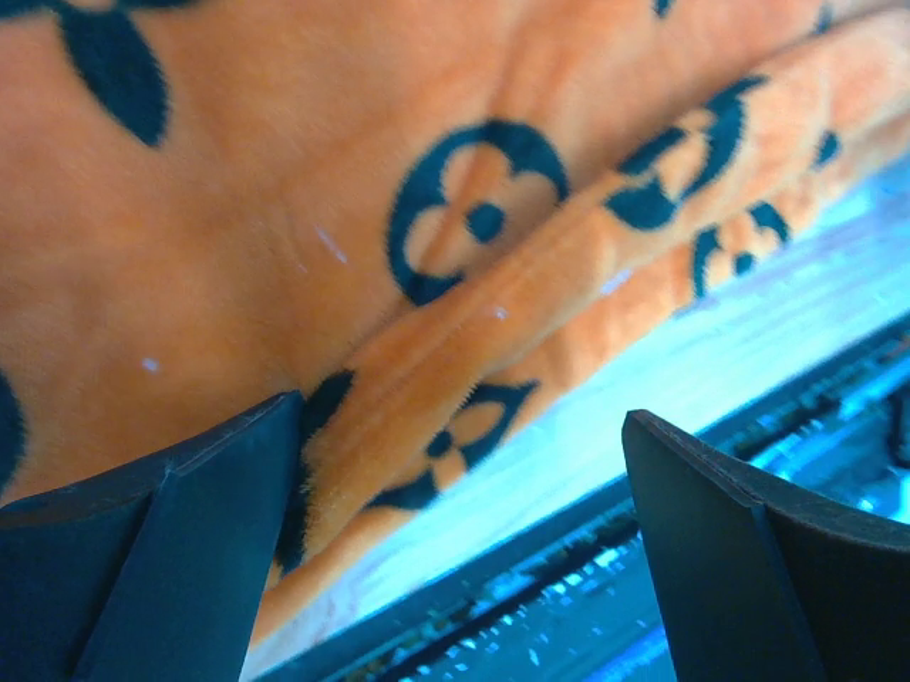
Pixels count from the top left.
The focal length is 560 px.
So if I just push forward from here, do I pass within 2.6 cm of the pillowcase seen at (285, 213)? nope
How much more must the gripper move forward for its fingers to be level with the pillowcase seen at (285, 213) (cm)? 3.2 cm
